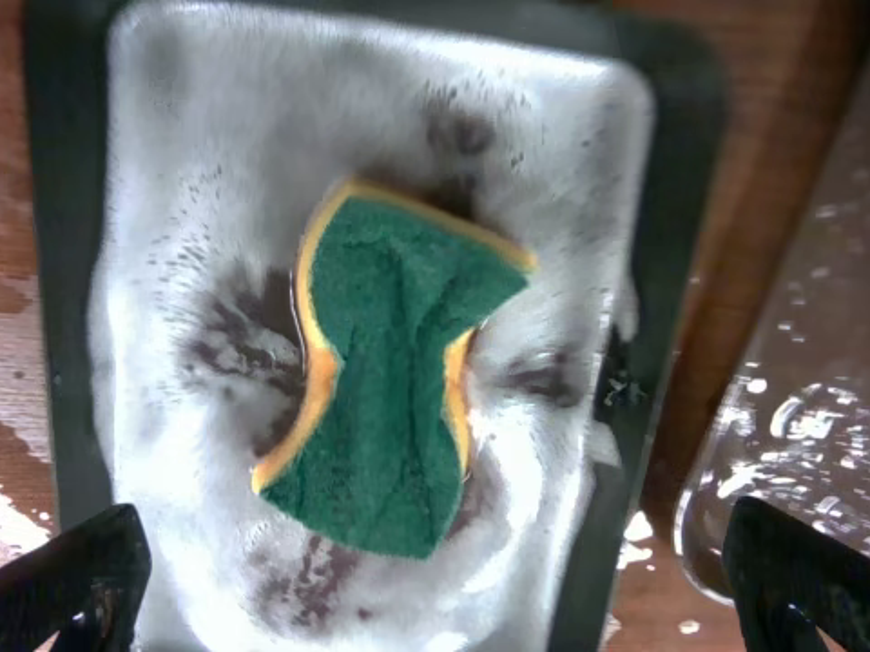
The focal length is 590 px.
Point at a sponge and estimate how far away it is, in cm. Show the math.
Position in the image: (386, 370)
Edges: (328, 534), (433, 208)
Size in the image = sqrt((433 - 328)^2 + (534 - 208)^2) = 342 px
Actual size: about 11.6 cm
Distance from the camera = focal length * actual size / size in the image = 590 * 11.6 / 342 = 20.0 cm
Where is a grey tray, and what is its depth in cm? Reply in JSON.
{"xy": [67, 272], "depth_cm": 19.2}
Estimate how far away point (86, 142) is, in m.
0.182
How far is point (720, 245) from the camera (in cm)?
22.2
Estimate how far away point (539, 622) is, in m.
0.251
